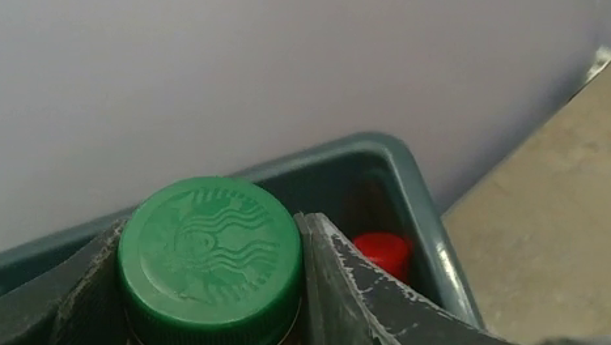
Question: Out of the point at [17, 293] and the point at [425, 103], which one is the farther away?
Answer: the point at [425, 103]

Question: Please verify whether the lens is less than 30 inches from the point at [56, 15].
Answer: yes

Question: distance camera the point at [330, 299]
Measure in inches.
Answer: roughly 4.0 inches

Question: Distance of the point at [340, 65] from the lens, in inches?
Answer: roughly 17.7 inches

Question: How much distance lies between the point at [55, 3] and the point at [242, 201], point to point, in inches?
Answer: roughly 9.3 inches

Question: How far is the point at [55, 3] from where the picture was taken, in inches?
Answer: roughly 11.6 inches

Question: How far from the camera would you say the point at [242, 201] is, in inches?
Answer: roughly 4.7 inches

